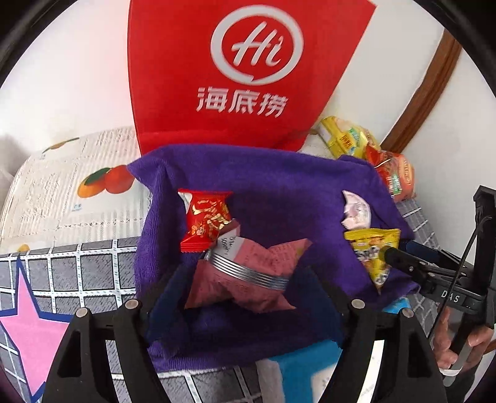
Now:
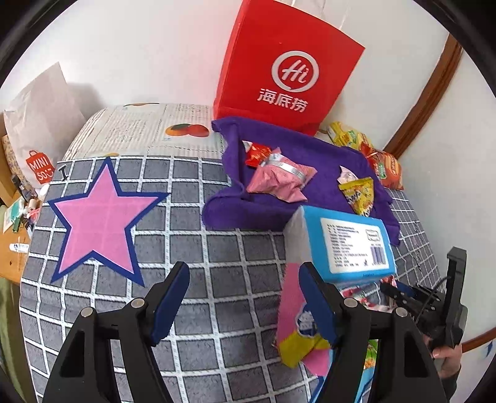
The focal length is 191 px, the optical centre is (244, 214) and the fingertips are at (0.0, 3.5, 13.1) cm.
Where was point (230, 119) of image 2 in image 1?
[156, 155]
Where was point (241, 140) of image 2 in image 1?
[175, 193]
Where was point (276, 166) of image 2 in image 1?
[228, 274]
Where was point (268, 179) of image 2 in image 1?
[218, 295]
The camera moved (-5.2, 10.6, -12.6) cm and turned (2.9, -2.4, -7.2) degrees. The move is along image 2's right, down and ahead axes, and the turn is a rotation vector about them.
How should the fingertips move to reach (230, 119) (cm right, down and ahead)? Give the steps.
Same point in image 1: (156, 155)
Lens distortion: too large to triangulate
Estimated depth ≈ 30.3 cm
Right of the camera ≈ -2.4 cm
Down from the camera ≈ -16.7 cm
Offset = (right, down, depth) − fingertips = (-2.4, -16.7, 30.3) − (0.0, 3.5, 13.1) = (-2.4, -20.2, 17.2) cm
If I closed now, would that point be between the fingertips? no
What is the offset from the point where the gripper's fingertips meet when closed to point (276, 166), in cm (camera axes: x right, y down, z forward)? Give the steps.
Same point in image 1: (228, 274)
Lens distortion: small
Corrected for the turn = (228, 274) rotated by (-2.9, 2.4, 7.2) degrees = (228, 283)
Shift in y = 283 − 166 = 117 px
Pixels from centre = 283 − 214 = 69 px
Depth = (focal length × move down − pixels from centre × move ahead) ÷ shift = (191 × 10.6 − 69 × (-12.6)) ÷ 117 = (2024.6 − (-869.4)) ÷ 117 = 2894 ÷ 117 = 24.7 cm
Right of the camera ≈ 4.2 cm
Down from the camera ≈ -6.5 cm
Offset = (right, down, depth) − fingertips = (4.2, -6.5, 24.7) − (0.0, 3.5, 13.1) = (4.2, -10.0, 11.6) cm
If I closed now, would that point be between the fingertips? no
